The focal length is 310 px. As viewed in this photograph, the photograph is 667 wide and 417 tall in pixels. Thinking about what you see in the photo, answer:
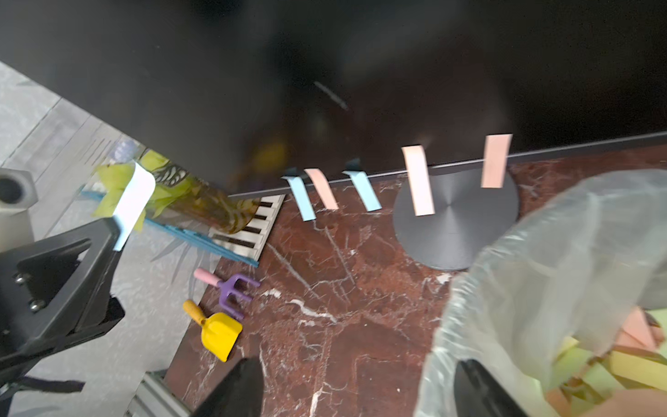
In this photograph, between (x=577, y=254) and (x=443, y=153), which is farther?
(x=443, y=153)

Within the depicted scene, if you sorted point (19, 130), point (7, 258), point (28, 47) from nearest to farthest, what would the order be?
point (7, 258), point (28, 47), point (19, 130)

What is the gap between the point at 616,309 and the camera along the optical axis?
0.722 feet

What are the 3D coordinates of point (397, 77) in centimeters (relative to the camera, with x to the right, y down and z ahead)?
(5.1, -9.6, 23.6)

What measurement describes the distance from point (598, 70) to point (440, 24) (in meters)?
0.11

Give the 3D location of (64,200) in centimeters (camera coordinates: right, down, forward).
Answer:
(-43.7, -1.4, 54.0)

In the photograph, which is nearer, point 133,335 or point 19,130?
point 19,130

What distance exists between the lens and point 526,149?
0.909 ft

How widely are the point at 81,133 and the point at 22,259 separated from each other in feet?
1.61

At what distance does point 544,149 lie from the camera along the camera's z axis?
272 mm

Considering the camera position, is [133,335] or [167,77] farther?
[133,335]

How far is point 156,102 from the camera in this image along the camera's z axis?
0.33m

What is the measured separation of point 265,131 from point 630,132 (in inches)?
13.19

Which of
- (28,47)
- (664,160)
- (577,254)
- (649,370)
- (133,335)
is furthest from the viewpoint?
(133,335)

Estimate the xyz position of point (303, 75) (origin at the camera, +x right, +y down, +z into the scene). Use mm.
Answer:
(-24, -103, 254)

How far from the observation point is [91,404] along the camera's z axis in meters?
0.68

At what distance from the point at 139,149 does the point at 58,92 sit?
0.23m

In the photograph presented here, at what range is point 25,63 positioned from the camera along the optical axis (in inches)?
12.41

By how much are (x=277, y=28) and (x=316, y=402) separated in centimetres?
48.6

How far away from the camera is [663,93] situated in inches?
7.73

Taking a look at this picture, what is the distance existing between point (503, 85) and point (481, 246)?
10.56 inches

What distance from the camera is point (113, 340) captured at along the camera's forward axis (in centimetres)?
70.0

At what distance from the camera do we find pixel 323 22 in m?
0.21
